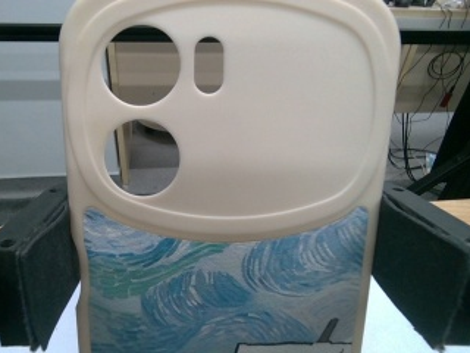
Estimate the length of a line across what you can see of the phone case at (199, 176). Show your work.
Real size ≈ 7.4 cm
Endpoints: (68, 176), (384, 176)
Size in pixels = 384 − 68 = 316 px
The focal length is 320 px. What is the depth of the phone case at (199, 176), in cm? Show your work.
Distance from the camera = focal length × real size / size in pixels = 320 × 7.4 / 316 = 7.5 cm
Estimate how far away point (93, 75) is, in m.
0.070
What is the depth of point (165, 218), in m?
0.075
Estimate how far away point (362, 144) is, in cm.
7.3
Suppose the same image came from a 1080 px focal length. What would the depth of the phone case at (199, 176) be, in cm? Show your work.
Distance from the camera = focal length × real size / size in pixels = 1080 × 7.4 / 316 = 25.3 cm
